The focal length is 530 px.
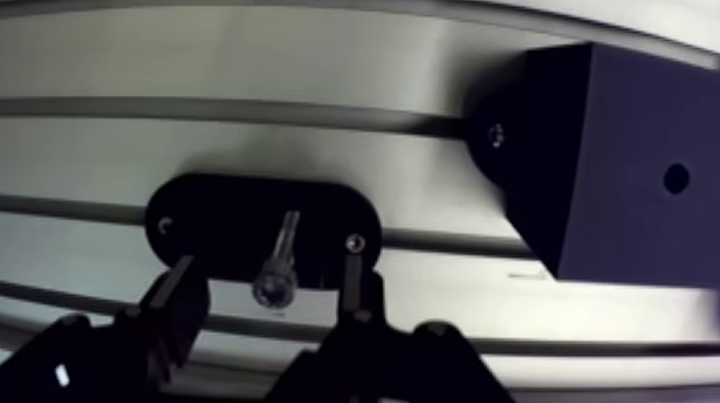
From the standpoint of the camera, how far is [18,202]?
23.2 cm

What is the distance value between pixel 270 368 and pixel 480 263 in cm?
11.2

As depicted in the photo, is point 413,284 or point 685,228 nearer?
point 685,228

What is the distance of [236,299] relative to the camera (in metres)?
0.235

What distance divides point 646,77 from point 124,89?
0.670 ft

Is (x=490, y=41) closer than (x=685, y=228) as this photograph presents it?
No

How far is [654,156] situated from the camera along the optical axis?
0.144 meters

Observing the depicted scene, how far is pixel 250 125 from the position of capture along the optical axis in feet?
0.709

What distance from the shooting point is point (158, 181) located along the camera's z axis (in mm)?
223

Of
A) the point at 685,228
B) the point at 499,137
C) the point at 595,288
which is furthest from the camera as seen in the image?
the point at 595,288

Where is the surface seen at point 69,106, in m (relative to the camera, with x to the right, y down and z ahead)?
(-0.138, -0.047, 0.220)

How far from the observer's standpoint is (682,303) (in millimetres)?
231

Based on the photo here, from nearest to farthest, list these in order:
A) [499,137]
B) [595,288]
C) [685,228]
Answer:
[685,228], [499,137], [595,288]

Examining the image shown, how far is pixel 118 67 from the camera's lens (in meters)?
0.210

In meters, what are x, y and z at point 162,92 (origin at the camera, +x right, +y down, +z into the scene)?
(-0.085, -0.048, 0.213)

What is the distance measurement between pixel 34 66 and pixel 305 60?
13.3 centimetres

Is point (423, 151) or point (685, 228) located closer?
point (685, 228)

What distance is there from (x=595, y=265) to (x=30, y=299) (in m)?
0.272

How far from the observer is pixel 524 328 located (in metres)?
0.235

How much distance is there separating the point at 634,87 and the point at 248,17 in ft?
0.489

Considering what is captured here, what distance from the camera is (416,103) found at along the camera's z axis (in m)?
0.212

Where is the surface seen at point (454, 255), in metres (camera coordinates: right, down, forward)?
(0.041, 0.024, 0.227)

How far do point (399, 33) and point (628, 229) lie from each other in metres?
0.117
